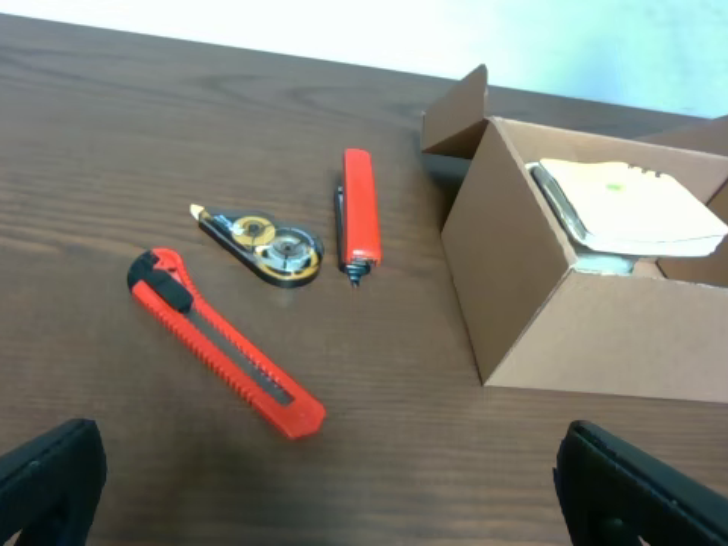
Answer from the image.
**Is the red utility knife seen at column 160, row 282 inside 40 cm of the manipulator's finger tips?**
yep

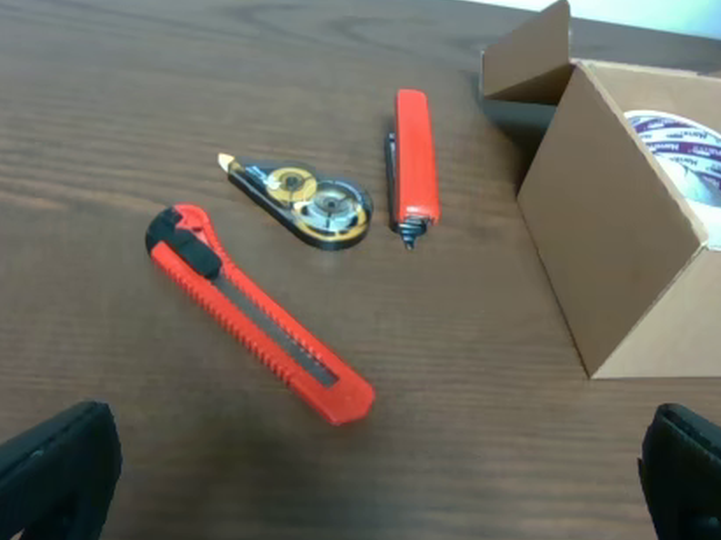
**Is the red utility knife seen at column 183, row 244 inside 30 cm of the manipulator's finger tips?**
yep

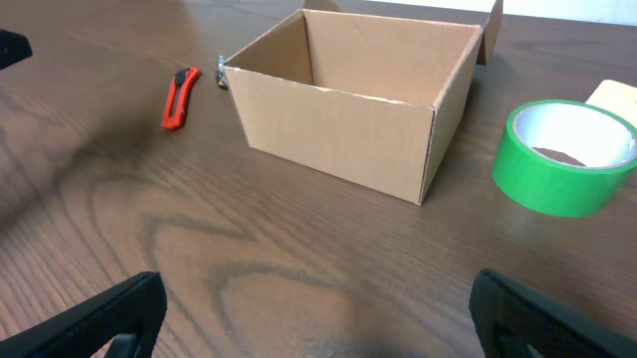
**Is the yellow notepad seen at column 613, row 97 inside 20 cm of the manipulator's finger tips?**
nope

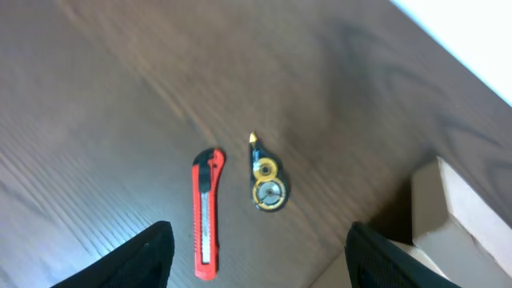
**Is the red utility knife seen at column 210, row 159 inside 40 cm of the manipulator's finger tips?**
yep

